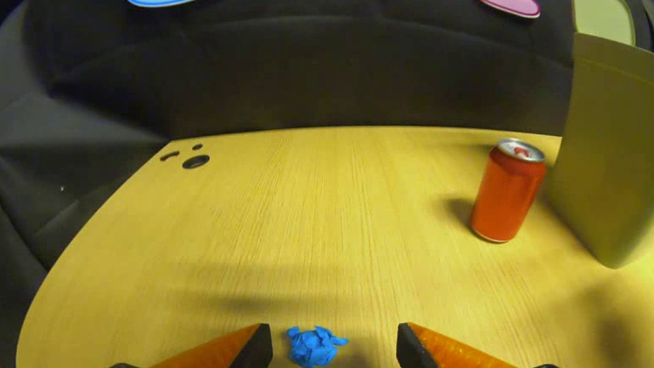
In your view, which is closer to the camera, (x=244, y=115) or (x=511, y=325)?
(x=511, y=325)

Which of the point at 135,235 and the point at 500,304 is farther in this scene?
the point at 135,235

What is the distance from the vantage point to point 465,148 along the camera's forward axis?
46.1 centimetres

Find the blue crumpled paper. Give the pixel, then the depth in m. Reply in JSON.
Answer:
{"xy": [313, 346], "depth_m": 0.160}

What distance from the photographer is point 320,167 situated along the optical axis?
0.410m

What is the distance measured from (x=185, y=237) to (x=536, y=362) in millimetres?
389

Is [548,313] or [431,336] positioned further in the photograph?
[548,313]

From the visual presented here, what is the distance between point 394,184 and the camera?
0.363m

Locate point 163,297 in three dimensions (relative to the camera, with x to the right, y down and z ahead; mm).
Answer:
(-160, 120, 207)

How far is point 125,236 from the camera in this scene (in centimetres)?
28.4

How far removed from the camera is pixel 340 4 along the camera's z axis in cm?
34.6

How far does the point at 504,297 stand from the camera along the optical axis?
0.632ft

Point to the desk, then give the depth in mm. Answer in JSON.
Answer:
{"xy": [315, 218], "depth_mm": 307}

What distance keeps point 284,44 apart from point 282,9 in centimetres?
7.2

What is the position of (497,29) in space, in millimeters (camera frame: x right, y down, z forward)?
(299, -329, 342)

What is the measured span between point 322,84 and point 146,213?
1.214 ft

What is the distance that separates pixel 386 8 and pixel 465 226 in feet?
1.284

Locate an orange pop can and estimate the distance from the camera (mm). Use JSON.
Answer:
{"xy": [507, 190], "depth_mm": 222}

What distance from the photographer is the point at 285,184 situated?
0.374m

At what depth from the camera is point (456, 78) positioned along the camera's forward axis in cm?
43.7
